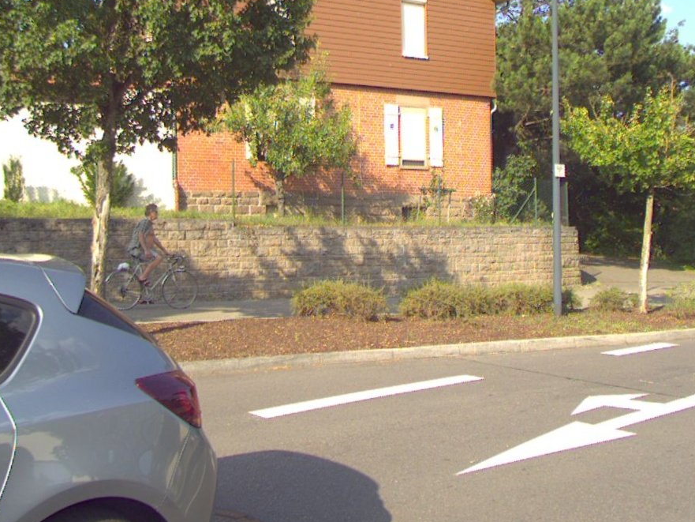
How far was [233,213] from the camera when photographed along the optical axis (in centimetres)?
1726

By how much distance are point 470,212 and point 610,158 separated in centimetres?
986

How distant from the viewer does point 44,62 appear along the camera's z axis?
819cm

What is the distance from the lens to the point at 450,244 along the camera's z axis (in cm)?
1986

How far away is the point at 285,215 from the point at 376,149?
4.30 metres

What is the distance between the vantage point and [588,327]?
11.9m

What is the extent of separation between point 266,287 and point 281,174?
3.50m

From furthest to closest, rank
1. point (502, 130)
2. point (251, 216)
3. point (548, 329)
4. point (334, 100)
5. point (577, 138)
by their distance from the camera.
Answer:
point (502, 130) → point (334, 100) → point (251, 216) → point (577, 138) → point (548, 329)

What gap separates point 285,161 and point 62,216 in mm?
5127

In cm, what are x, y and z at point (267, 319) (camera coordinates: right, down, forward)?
(-117, 82, 1133)

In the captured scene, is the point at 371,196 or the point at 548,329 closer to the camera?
the point at 548,329

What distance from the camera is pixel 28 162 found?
59.4ft

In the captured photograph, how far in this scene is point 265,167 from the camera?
2056cm

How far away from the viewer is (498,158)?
28.1 metres

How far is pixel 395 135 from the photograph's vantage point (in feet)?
73.8

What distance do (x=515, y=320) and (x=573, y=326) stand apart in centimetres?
88

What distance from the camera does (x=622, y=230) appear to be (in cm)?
3419

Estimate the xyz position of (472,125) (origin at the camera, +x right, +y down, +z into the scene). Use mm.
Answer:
(3704, -3957, 23963)

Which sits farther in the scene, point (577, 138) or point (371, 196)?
point (371, 196)

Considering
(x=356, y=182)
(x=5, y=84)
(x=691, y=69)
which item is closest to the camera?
(x=5, y=84)

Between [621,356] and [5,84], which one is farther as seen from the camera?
[621,356]

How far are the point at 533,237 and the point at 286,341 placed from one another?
1308 cm

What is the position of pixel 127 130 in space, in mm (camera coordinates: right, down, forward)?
(-2809, -1588, 9702)
